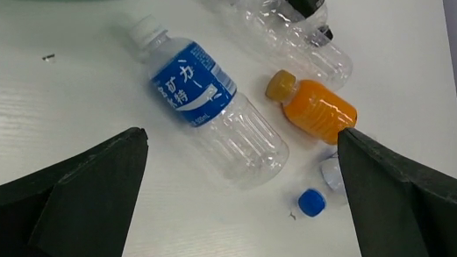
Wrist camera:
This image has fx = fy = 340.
If you traced a finger across the picture starting from its left side, would it hit the white cap at <149, 27> after the blue-labelled bottle at <248, 151>? -> no
Using pixel coordinates with the origin at the top-left corner, does the blue-labelled bottle at <248, 151> have a larger x value than the white cap at <149, 27>? -> yes
If you convert top-origin pixel y to y-up coordinates using y' = height - y, which has the larger y', the white cap at <149, 27> or the orange bottle at <312, 107>? -> the white cap
Would it be a mistake to say the white cap at <149, 27> is bigger than the blue-labelled bottle at <248, 151>? -> yes
Two boxes are each made to snugly fit one item, the white cap at <149, 27> or the white-capped bottle at <267, 25>. Which box is made for the white-capped bottle at <267, 25>, the smaller box or the bigger box? -> the bigger box
